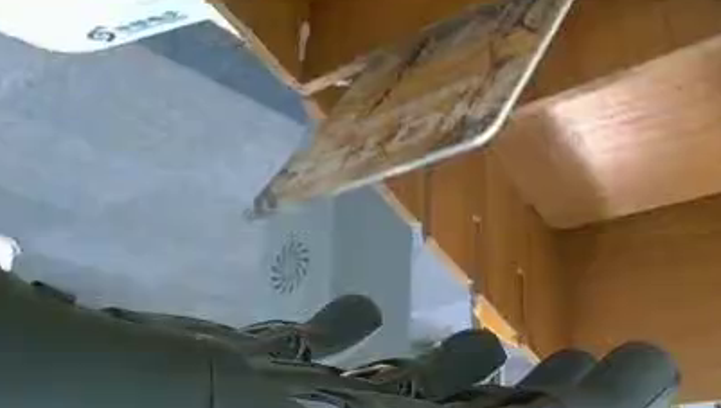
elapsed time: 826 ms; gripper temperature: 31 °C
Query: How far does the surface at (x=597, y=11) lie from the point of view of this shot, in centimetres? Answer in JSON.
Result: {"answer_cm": 16.2}
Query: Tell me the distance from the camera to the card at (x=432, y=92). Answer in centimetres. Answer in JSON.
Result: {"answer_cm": 13.3}
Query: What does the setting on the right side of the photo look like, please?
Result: The right side shows orange-brown panels that look like wood.
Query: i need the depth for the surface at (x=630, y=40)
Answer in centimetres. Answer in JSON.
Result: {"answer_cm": 15.3}
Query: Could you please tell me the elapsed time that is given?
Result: The elapsed time given is 826 ms.
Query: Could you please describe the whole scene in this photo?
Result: A dark robotic hand with several rounded fingers reaches in along the bottom edge. Above it is a flat, thin panel with a mottled brown and dark pattern and a pale edge. Behind are a grey surface with a round radial pattern on the left and orange-brown, wood-like panels on the right.
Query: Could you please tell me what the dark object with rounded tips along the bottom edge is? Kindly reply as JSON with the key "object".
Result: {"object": "robotic hand"}
